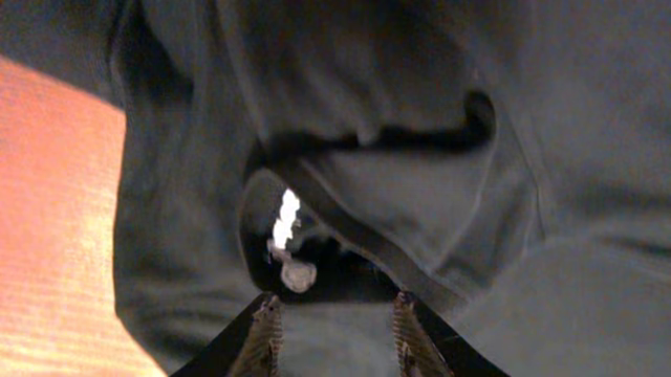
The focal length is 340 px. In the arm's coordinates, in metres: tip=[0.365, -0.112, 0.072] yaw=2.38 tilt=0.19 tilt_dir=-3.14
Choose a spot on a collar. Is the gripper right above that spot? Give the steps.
Collar: at (356, 226)
Where the gripper would land: (315, 214)
Error right in the picture ≈ 0.022 m
Error up in the picture ≈ -0.010 m
Picture right, in the arm's axes = (cos(yaw), sin(yaw)) = (cos(2.38), sin(2.38)) = (-0.724, 0.690)
Picture up, in the arm's axes = (-sin(yaw), cos(yaw)) = (-0.690, -0.724)
Move = error right · picture right + error up · picture up = 0.022 · (-0.724, 0.690) + (-0.010) · (-0.690, -0.724) = (-0.009, 0.022) m
Goal = tip + move = (0.365, -0.112) + (-0.009, 0.022) = (0.356, -0.090) m
Distance to move = √((-0.009)² + 0.022²) = 0.024 m
Lined up (within 0.02 m)? 0.024 ≥ 0.02, so no
